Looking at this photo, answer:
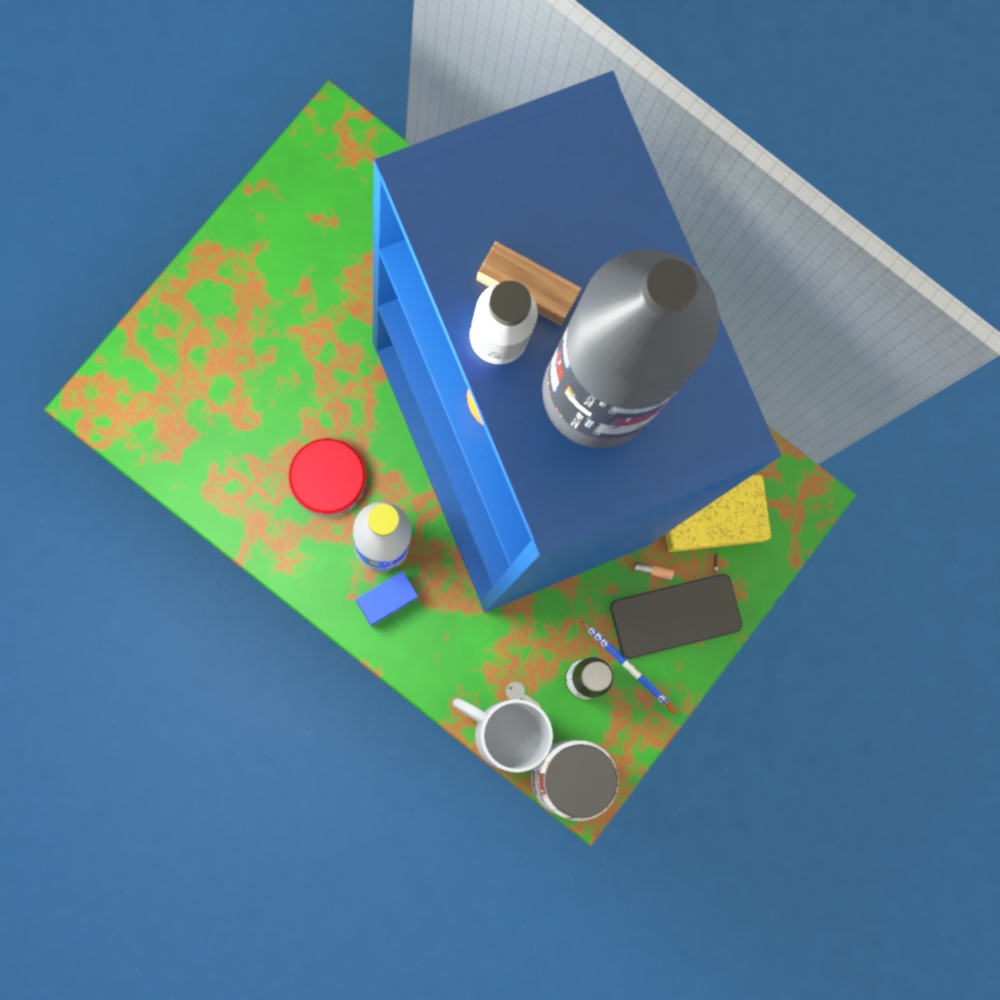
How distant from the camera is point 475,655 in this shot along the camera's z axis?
73.54 inches

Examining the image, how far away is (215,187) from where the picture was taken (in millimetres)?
2559

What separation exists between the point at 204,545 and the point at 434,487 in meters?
0.71

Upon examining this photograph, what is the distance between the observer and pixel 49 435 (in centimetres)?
248.8

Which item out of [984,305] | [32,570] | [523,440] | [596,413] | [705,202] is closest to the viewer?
[596,413]

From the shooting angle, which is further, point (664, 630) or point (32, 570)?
point (32, 570)

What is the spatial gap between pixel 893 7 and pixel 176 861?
1723 millimetres

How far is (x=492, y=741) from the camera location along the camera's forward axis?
185.2 cm

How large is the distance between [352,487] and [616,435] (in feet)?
2.20

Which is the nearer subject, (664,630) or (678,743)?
(664,630)

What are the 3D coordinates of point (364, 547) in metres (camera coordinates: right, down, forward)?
(-0.139, 0.049, 1.726)

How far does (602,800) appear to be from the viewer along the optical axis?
173.4 centimetres

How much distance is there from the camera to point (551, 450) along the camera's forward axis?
4.187 ft

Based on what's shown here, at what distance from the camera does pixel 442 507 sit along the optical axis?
187.5 centimetres

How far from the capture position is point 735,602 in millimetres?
1890

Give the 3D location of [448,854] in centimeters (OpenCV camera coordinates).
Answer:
(-7.5, 51.6, 244.9)

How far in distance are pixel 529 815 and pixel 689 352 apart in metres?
1.54
